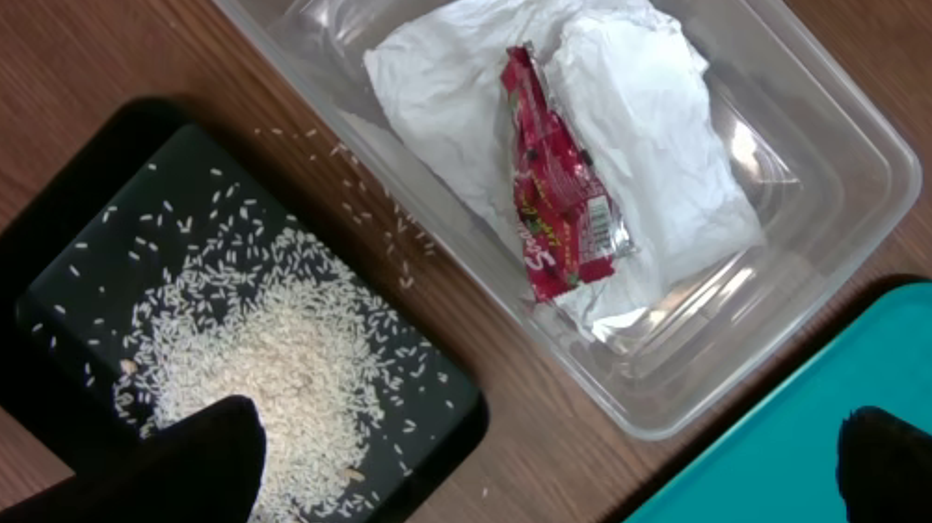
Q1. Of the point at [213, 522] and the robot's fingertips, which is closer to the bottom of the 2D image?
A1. The point at [213, 522].

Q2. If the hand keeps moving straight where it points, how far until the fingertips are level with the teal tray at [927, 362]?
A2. 23.3 centimeters.

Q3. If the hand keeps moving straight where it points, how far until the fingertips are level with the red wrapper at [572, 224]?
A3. 21.8 centimeters.

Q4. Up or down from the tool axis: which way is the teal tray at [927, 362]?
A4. Down.

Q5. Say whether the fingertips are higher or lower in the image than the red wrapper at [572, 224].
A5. Lower.

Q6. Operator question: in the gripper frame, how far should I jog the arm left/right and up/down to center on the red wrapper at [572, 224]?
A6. 0.9 centimeters right, 7.3 centimeters down.

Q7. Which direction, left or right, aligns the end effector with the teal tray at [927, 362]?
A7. Right.

